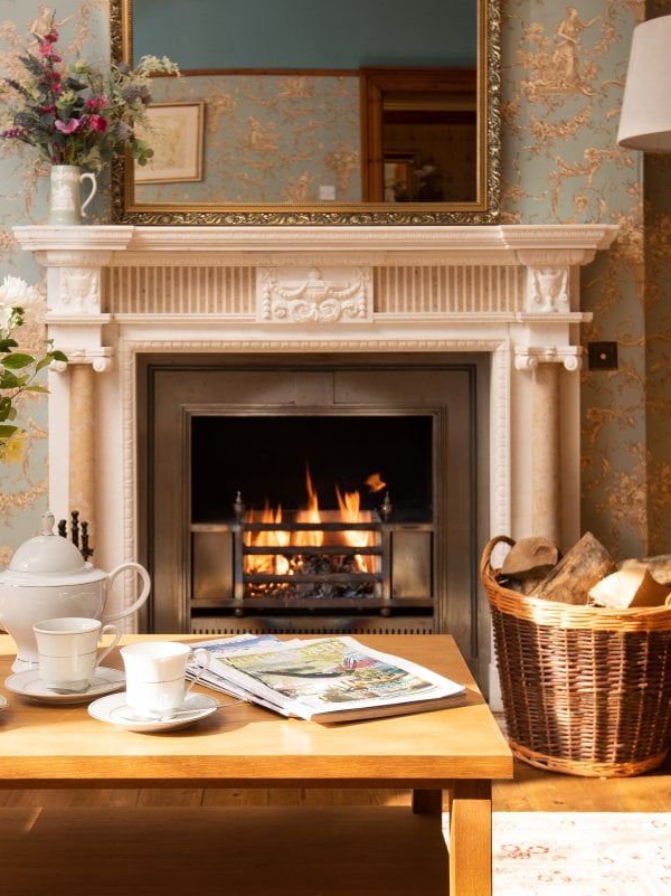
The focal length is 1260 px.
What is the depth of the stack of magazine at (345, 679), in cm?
169.8
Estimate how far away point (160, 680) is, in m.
1.514
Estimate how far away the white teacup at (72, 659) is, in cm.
162.8
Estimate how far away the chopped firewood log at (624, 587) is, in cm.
290.4
